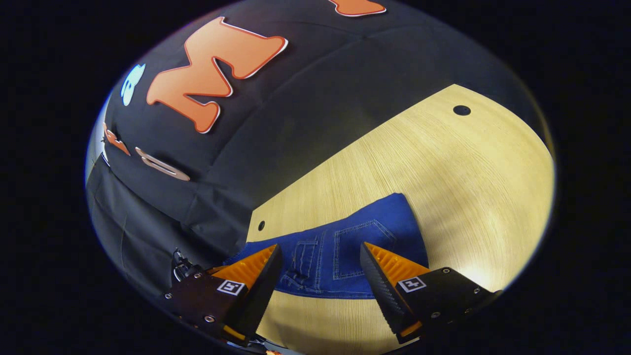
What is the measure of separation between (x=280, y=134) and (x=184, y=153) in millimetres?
345

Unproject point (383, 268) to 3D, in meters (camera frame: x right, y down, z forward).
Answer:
(0.051, 0.074, 0.094)

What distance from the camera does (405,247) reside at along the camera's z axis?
0.18 meters

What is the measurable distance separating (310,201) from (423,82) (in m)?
0.56

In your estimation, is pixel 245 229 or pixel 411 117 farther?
pixel 245 229

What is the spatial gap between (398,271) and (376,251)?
0.04 m

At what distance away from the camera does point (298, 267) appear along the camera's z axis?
0.30m

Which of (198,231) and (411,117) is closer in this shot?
(411,117)

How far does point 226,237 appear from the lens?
75.1cm

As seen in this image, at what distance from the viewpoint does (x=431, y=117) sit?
0.30 metres

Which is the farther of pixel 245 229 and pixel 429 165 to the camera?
pixel 245 229

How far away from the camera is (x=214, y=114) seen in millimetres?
313

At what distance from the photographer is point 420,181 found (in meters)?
0.27

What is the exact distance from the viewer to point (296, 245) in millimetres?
358

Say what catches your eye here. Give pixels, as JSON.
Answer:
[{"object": "back pocket", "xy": [357, 246]}]

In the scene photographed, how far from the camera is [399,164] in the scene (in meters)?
0.33

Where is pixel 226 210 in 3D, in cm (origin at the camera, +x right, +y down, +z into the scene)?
(-43.3, 15.8, 66.2)

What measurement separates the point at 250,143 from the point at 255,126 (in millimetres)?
68
